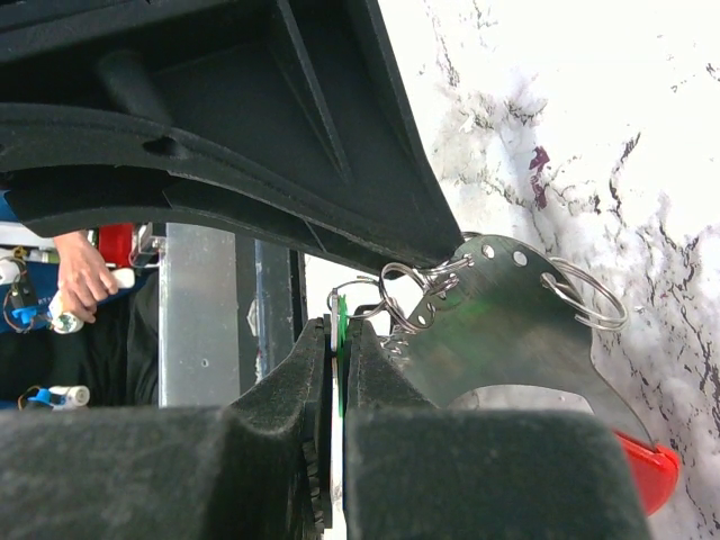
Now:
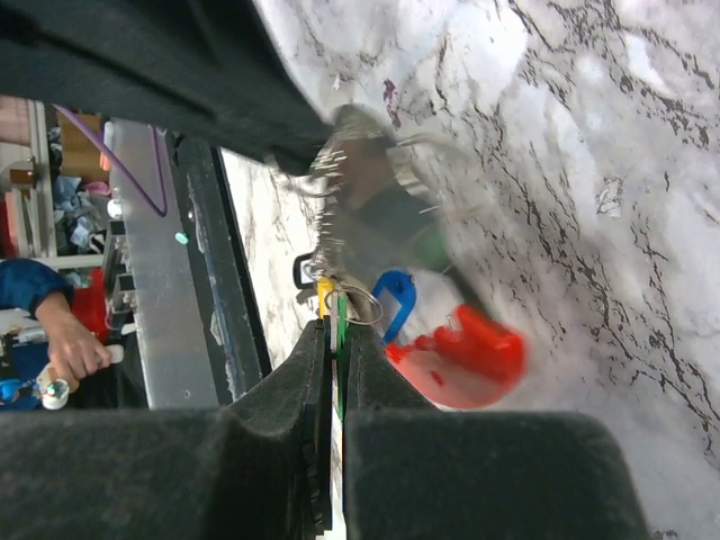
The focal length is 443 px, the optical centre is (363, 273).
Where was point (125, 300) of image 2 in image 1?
[154, 245]
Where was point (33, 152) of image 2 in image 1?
hidden
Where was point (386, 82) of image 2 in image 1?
[538, 150]
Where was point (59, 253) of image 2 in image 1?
hidden
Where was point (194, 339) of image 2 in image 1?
[224, 314]
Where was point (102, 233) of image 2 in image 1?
hidden
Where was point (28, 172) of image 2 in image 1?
hidden
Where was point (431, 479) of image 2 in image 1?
on the gripper
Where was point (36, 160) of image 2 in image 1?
hidden
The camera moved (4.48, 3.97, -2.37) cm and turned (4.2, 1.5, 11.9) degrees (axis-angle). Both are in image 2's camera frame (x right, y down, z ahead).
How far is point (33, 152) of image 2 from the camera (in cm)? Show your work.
Match in image 1: hidden, so can't triangulate
Depth ≈ 202.3 cm
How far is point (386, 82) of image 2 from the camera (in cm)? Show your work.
Match in image 1: (538, 150)
Lens distortion: small
Without the rotation = (538, 150) rotated by (-4.2, -1.5, -11.9) degrees = (497, 154)
Disparity in x = 497 - 386 = 111 px
Pixels from centre = 497 - 363 = 134 px
Depth = (focal length × move right - pixels from centre × move ahead) / disparity = (443 × 4.48 - 134 × (-2.37)) / 111 = (1984.64 - (-317.58)) / 111 = 2302.22 / 111 = 20.7 cm
